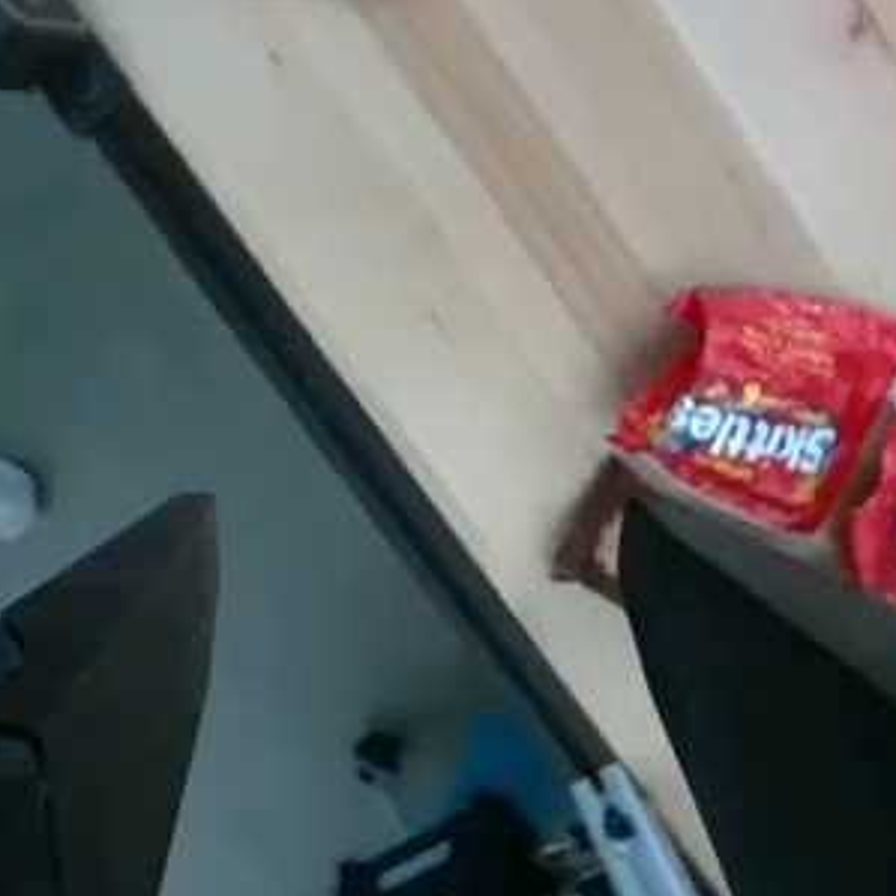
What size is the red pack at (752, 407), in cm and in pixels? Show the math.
Physical size ≈ 6.3 cm
Edges: (710, 492), (807, 299)
Size in the image = √((807 − 710)² + (492 − 299)²) = 216 px
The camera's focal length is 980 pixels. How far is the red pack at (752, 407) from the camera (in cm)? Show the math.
Distance = focal length × physical size ÷ size in the image = 980 × 6.3 ÷ 216 = 28.6 cm
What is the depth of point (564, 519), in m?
0.317
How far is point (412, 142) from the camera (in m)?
0.297
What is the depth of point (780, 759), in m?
0.076
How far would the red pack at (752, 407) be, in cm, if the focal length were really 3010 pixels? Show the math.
Distance = focal length × physical size ÷ size in the image = 3010 × 6.3 ÷ 216 = 87.8 cm
